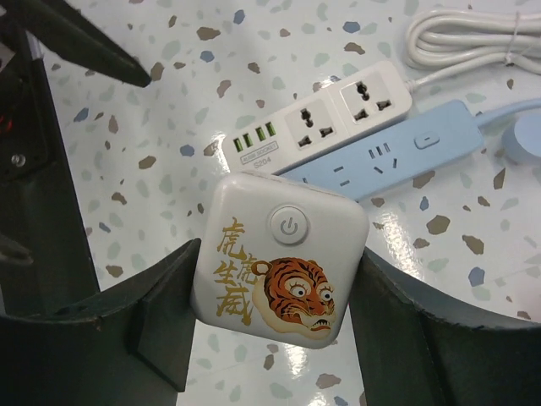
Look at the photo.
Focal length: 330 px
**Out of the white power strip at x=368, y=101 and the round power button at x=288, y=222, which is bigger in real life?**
white power strip

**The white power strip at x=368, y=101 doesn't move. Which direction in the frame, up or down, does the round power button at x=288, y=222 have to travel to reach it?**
up

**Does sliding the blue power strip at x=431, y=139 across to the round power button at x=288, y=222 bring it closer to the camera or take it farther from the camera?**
closer

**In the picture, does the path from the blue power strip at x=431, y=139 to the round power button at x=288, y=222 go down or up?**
down

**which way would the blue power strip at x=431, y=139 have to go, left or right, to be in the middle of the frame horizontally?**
left

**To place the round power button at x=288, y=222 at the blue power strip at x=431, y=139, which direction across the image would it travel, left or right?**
right

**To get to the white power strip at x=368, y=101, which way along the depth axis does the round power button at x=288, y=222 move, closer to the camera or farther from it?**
farther

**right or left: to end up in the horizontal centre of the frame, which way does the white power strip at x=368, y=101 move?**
left

